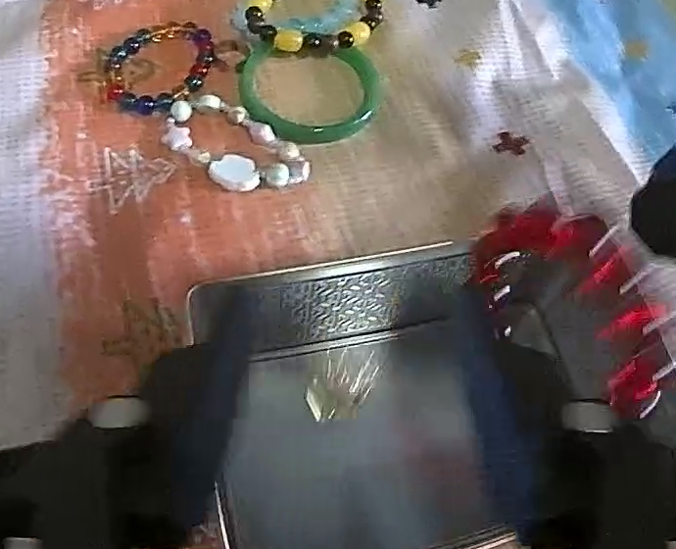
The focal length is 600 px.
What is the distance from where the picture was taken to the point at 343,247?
0.858 ft

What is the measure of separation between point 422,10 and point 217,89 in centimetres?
14.1

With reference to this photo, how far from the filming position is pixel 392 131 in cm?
29.6

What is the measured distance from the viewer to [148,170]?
0.266 m

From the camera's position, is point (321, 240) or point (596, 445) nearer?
point (596, 445)

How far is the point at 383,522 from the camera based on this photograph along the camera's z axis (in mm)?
209

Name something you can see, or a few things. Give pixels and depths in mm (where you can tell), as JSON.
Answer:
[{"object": "green bangle", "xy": [308, 96]}, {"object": "silver metal tin", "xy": [343, 293], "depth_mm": 195}, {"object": "multicolour bead bracelet", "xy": [160, 70]}, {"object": "white stone bracelet", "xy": [236, 155]}, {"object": "yellow-and-black bead bracelet", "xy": [313, 12]}]

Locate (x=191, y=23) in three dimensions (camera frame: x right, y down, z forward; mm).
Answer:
(-85, -140, 313)

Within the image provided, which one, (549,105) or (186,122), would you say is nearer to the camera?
(186,122)

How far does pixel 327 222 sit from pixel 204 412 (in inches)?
7.23

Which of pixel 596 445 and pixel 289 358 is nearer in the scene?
pixel 596 445

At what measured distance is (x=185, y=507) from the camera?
0.243 ft

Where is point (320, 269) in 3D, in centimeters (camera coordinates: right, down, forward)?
(-0.5, -0.2, 18.2)

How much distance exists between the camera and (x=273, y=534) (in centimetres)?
20.1

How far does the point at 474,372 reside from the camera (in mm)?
99

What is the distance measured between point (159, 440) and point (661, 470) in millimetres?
68

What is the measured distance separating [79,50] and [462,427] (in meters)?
0.270

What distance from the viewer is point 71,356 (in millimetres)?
220
